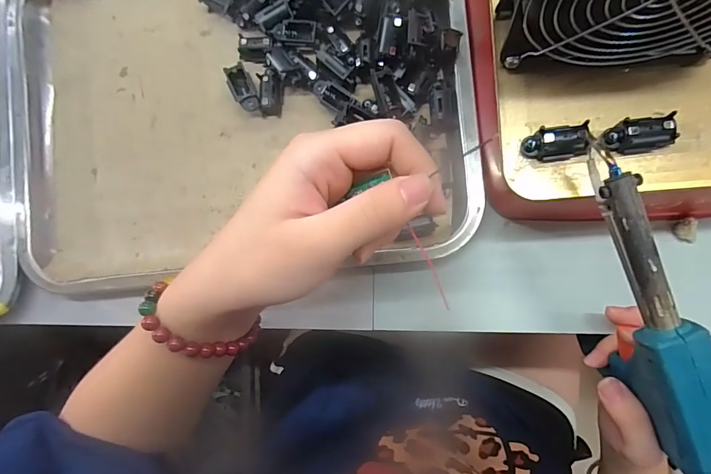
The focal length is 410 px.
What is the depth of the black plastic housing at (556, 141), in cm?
22.9
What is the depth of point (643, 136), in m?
0.219
